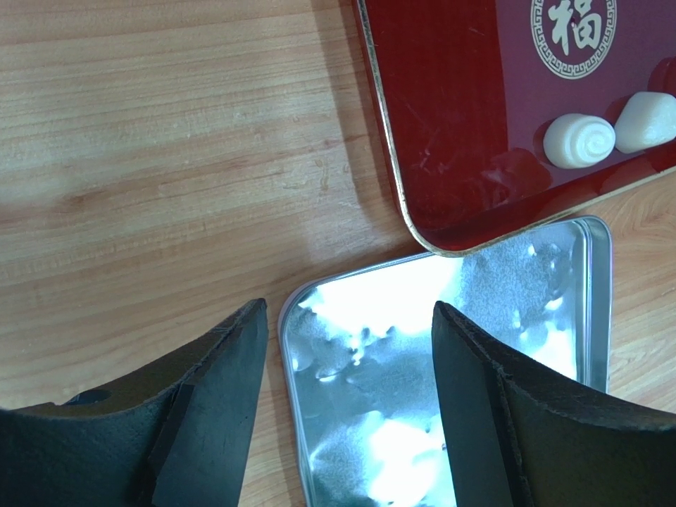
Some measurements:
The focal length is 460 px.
(1) Looking at the image, does the pale rectangular metal tin at pixel x=529, y=286 sit to the right of the end effector? Write 1 for yes and 0 for no.
Solution: 1
(2) how much left or right till im lined up with the red tray at pixel x=475, y=78
Solution: 0.054 m to the right
(3) fingertips to the pale rectangular metal tin at pixel x=529, y=286, forward component along the approach axis only?
Solution: 0.063 m
(4) How far in front of the end effector tip, along its axis, is the red tray at pixel x=475, y=78?
Solution: 0.110 m
